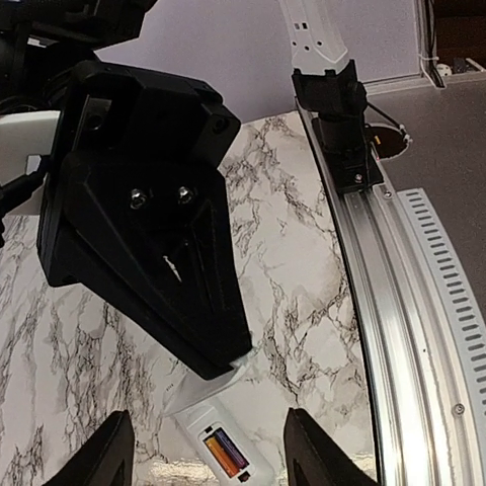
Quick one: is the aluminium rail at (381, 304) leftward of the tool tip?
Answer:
no
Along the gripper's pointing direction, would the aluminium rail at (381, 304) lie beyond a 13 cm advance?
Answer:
yes
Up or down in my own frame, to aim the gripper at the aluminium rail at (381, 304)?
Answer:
down
